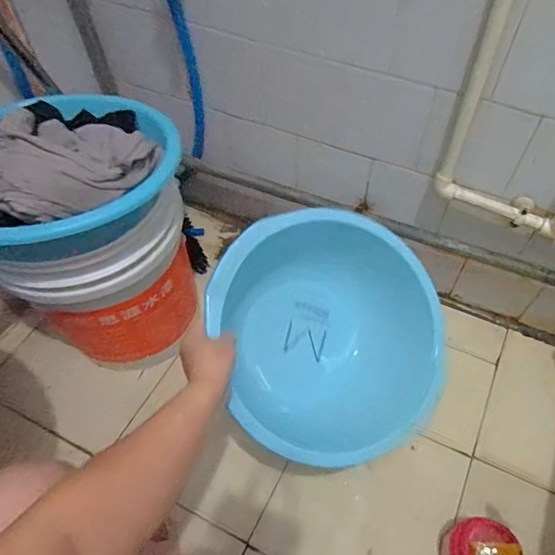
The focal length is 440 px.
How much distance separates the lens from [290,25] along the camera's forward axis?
73.0 centimetres

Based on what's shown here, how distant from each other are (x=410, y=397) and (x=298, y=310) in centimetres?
23.5

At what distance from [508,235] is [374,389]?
1.200 ft

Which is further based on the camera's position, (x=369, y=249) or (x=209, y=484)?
(x=209, y=484)

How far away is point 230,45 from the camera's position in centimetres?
79.3

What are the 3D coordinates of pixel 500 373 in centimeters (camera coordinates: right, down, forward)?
(46.0, 19.9, 85.3)

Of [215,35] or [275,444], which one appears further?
[215,35]

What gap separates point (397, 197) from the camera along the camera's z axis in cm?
80.2

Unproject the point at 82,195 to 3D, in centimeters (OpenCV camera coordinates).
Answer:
(-22.0, -9.1, 52.8)

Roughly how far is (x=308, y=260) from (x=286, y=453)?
0.298 m

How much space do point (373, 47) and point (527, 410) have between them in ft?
2.322

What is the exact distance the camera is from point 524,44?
1.793 feet

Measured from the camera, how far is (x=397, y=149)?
0.765 m

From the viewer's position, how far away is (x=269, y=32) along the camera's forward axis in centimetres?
75.6

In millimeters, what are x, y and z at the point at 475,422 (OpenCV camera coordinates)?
(382, 280, 795)

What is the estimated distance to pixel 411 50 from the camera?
649 millimetres

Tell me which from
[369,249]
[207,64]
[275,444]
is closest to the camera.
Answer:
[275,444]

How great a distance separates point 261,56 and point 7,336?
70.7 centimetres

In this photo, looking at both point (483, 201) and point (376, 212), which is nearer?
point (483, 201)

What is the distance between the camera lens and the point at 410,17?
61.8 centimetres

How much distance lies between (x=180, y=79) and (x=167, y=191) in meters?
0.361

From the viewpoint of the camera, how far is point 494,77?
58.1cm

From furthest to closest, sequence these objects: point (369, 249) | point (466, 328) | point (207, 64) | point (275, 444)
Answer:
point (466, 328) → point (207, 64) → point (369, 249) → point (275, 444)
